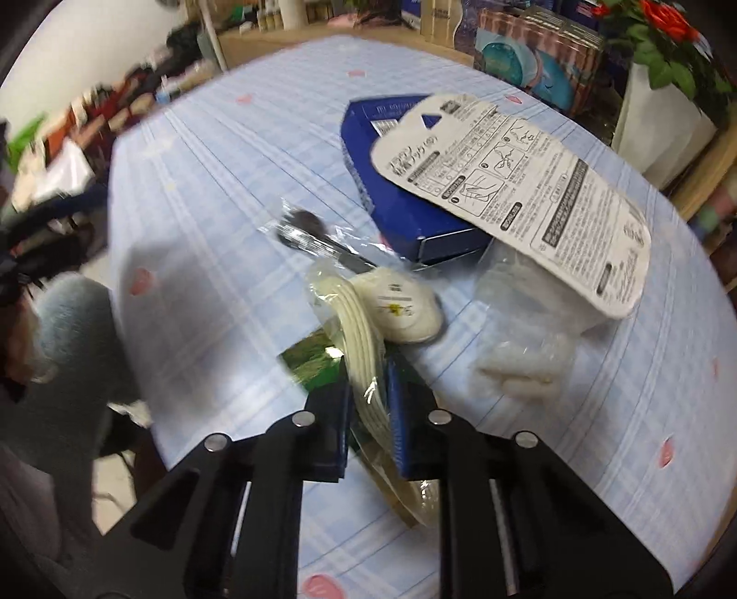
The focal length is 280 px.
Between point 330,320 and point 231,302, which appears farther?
point 231,302

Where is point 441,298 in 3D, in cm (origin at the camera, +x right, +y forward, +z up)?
(4.3, 16.7, -0.2)

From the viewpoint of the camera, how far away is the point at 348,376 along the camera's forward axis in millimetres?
109

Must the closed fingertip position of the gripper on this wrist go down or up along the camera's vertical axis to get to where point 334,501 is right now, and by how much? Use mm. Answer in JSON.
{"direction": "down", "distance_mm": 72}

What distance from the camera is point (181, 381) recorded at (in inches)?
5.83

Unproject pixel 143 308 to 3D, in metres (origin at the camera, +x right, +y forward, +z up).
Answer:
(-0.177, 0.171, -0.011)

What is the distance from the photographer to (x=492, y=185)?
13.3cm

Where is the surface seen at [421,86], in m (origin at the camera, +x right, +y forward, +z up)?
(0.068, 0.294, 0.272)

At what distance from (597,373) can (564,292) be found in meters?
0.08

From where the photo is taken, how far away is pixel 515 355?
5.78 inches

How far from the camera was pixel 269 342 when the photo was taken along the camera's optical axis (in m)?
0.16

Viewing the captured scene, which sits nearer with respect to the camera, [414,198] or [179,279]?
[414,198]

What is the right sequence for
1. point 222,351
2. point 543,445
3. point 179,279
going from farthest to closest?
point 179,279 → point 222,351 → point 543,445

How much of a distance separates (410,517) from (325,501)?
4.6 cm

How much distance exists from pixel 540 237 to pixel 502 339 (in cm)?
6.6

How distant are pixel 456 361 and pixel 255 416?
11.7 centimetres

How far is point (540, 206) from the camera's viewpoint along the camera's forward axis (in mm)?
122

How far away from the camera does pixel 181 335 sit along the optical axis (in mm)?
161

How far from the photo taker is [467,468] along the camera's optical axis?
5.7 cm

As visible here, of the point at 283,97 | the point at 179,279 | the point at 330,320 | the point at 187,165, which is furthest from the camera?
the point at 283,97

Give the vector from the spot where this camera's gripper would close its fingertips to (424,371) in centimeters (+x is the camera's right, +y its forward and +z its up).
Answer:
(2.9, 2.0, -0.5)

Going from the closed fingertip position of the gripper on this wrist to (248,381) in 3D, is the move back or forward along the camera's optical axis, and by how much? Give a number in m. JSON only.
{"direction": "forward", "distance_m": 0.019}

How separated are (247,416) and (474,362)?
132 mm

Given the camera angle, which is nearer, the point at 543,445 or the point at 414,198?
the point at 543,445

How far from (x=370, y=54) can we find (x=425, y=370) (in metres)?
0.52

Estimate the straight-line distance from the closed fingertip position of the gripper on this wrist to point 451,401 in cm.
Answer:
4.9

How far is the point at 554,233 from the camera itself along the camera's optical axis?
11.4 centimetres
